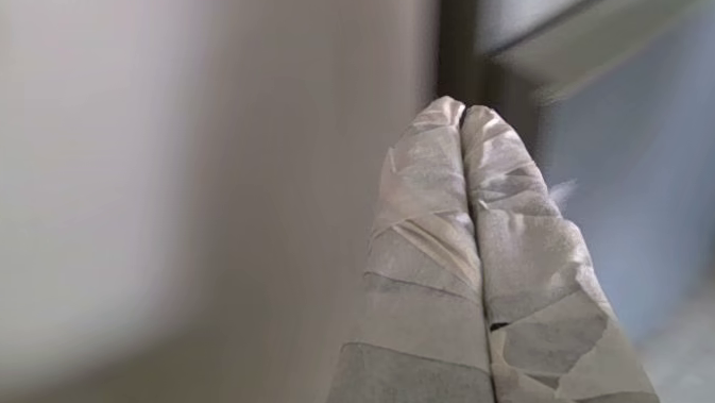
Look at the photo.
estimated depth of pixel (x=555, y=57) = 0.45 m
pixel (x=306, y=186) camera range = 0.43 m
direct distance pixel (x=132, y=35)–pixel (x=117, y=122) = 0.04 m
pixel (x=135, y=168) to pixel (x=555, y=57) straight line = 0.28 m
nearer to lens (pixel (x=135, y=168) / pixel (x=662, y=334)) = pixel (x=135, y=168)
pixel (x=117, y=122) vs pixel (x=622, y=16) closest = pixel (x=117, y=122)
straight-line distance pixel (x=306, y=186) to pixel (x=662, y=334) = 0.95 m
